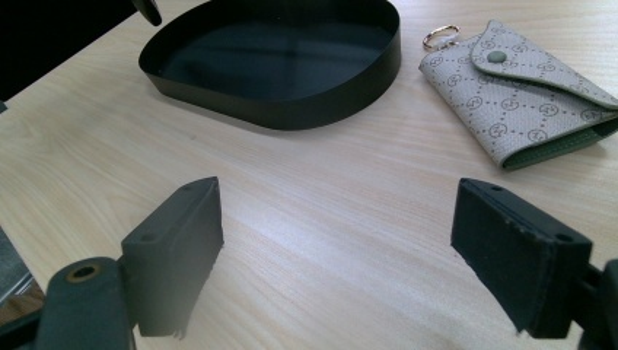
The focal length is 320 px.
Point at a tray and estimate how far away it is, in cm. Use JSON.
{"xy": [279, 110], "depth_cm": 22.9}
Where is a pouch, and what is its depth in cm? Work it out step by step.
Location: (526, 98)
Endpoints: (472, 132), (559, 61)
Span in the image = √((559 - 472)² + (132 - 61)²) = 112 px
Actual span ≈ 6.3 cm
Distance from the camera = focal length × actual span / span in the image = 320 × 6.3 / 112 = 18.0 cm
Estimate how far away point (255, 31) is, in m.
0.367
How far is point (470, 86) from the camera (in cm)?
19.3
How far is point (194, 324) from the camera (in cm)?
16.9
